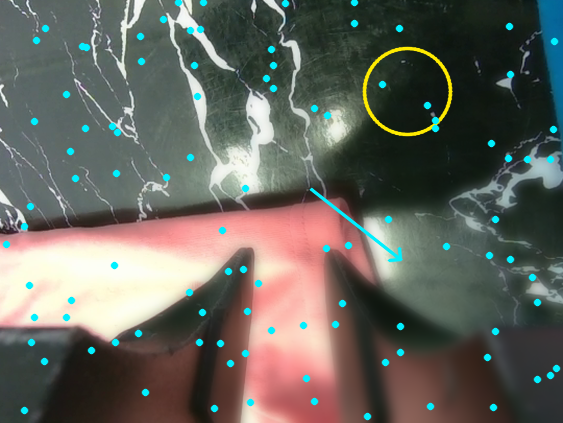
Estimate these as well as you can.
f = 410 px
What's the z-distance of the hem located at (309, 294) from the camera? 179 millimetres
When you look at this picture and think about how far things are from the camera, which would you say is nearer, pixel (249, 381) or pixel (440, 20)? pixel (440, 20)
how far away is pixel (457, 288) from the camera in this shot 157 millimetres
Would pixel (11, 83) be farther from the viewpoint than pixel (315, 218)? yes
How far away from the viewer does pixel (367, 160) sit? 147 millimetres
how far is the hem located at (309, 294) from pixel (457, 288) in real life 61 millimetres
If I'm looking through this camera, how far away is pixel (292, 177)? 166 millimetres
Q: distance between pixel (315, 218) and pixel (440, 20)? 81 millimetres
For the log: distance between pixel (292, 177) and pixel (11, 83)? 164 millimetres
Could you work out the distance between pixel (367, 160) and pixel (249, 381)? 127 millimetres
